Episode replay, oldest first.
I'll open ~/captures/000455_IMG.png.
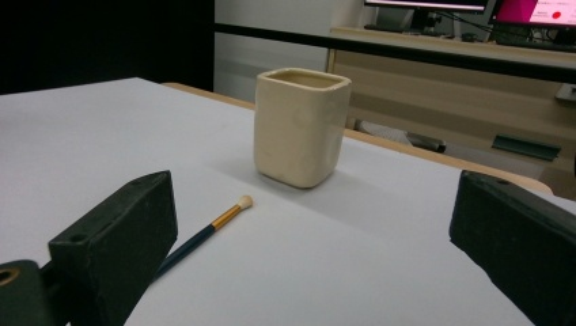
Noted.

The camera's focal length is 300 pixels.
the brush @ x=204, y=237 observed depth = 9.0 inches.
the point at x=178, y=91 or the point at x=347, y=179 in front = The point at x=347, y=179.
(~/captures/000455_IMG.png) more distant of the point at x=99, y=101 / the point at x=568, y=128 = The point at x=568, y=128.
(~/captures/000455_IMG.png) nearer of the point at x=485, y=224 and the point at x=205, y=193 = The point at x=485, y=224.
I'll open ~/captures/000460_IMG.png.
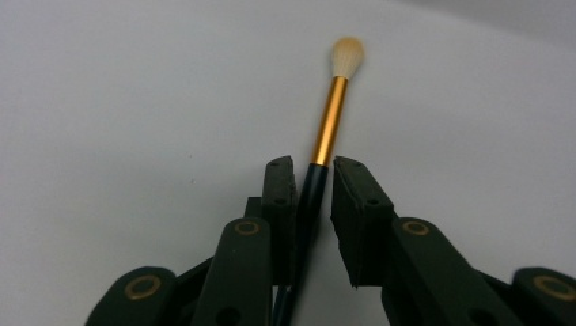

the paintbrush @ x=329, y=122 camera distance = 4.5 inches.
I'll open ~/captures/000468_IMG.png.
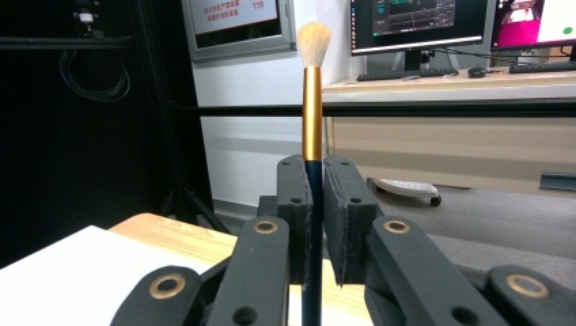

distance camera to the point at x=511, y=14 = 47.3 inches.
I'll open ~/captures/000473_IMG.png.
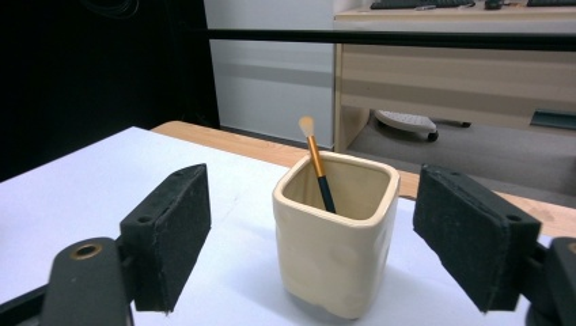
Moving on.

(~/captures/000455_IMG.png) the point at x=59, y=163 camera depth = 12.4 inches.
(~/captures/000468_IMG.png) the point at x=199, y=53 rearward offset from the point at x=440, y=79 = 15.0 inches.
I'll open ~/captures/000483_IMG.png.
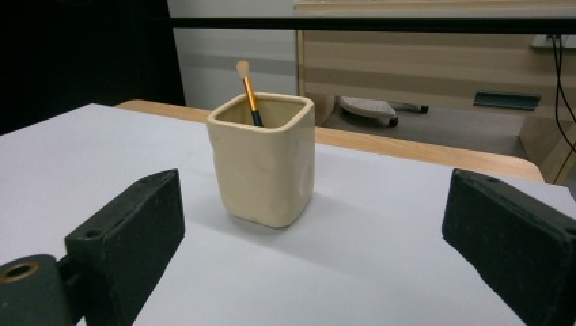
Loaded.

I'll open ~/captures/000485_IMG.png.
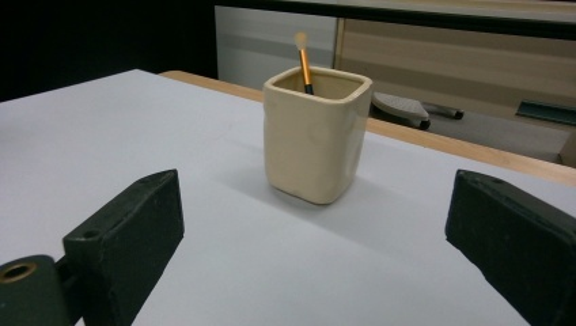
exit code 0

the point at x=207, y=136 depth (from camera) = 15.6 inches.
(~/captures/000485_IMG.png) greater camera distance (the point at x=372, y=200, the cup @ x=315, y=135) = The point at x=372, y=200.
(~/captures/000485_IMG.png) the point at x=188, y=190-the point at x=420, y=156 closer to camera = The point at x=188, y=190.
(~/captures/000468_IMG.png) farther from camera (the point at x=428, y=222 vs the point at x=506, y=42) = The point at x=428, y=222.
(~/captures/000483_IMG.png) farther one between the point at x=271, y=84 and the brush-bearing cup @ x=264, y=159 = The point at x=271, y=84.
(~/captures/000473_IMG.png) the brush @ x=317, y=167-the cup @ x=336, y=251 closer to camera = The cup.
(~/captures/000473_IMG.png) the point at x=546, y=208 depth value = 14.3 inches.
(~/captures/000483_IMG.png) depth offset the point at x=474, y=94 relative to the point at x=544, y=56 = 6.4 inches.
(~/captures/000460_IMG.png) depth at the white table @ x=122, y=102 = 4.6 inches.
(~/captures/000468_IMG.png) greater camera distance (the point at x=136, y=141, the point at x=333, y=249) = The point at x=136, y=141.
